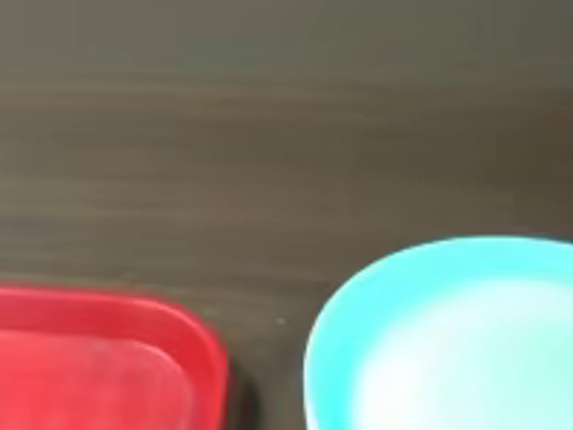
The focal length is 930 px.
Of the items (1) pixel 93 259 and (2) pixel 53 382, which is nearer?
(2) pixel 53 382

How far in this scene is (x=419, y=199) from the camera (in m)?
0.507

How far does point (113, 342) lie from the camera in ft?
1.296

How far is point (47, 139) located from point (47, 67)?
102mm

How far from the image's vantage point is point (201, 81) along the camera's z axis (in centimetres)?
63.8

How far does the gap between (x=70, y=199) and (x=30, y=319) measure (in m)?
0.115

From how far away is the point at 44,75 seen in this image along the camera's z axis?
640 millimetres

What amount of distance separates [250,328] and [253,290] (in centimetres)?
2.7

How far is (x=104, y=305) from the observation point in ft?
1.296

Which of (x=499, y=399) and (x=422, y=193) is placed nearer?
(x=499, y=399)

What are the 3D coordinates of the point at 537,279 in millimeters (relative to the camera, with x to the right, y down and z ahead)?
(102, 25, 407)

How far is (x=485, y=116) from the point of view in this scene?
0.593 metres

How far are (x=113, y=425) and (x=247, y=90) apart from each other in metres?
0.315

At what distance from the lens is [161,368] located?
0.383 m

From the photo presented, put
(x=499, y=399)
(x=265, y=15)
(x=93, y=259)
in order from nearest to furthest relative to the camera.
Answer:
1. (x=499, y=399)
2. (x=93, y=259)
3. (x=265, y=15)

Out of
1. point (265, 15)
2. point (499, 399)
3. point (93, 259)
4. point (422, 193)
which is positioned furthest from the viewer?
point (265, 15)

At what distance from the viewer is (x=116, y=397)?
369mm

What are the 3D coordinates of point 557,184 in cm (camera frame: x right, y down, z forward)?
(14.4, -1.8, 52.5)

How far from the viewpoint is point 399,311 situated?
0.385 metres

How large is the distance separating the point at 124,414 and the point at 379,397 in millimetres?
96

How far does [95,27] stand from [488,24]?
0.854ft

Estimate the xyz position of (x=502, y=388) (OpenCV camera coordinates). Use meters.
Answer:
(0.080, 0.064, 0.371)
